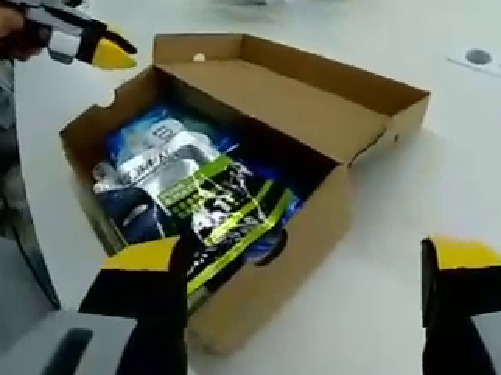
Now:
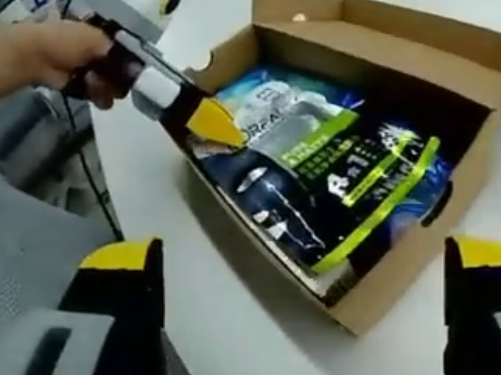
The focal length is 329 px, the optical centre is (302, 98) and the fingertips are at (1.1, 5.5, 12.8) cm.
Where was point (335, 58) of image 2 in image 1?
[216, 104]
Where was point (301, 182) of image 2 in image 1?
[172, 221]
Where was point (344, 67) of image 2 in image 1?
[224, 113]
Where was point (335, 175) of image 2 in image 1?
[201, 216]
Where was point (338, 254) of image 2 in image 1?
[195, 285]
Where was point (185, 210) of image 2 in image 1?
[93, 236]
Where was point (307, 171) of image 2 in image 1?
[179, 211]
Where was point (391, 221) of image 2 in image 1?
[241, 260]
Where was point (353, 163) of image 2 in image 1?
[217, 207]
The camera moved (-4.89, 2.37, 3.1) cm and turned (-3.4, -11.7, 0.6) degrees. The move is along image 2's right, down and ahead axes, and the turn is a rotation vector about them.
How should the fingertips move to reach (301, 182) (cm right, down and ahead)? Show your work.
Match in image 1: (172, 221)
Lens distortion: too large to triangulate
Depth by eye: about 21.3 cm
Right of the camera: about -0.1 cm
Down from the camera: about 5.6 cm
From the fingertips = (right, down, depth) - fingertips = (-0.1, 5.6, 21.3) - (1.1, 5.5, 12.8) = (-1.2, 0.1, 8.5) cm
Between the fingers? no
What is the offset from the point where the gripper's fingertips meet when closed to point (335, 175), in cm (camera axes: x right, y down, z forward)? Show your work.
Match in image 1: (201, 216)
Lens distortion: too large to triangulate
Depth by eye: about 21.4 cm
Right of the camera = (x - centre x) * depth / focal length = (335 - 302) * 21.4 / 329 = 2.1 cm
Down from the camera = (y - centre y) * depth / focal length = (175 - 98) * 21.4 / 329 = 5.0 cm
From the fingertips = (right, down, depth) - fingertips = (2.1, 5.0, 21.4) - (1.1, 5.5, 12.8) = (1.0, -0.5, 8.6) cm
Between the fingers? no
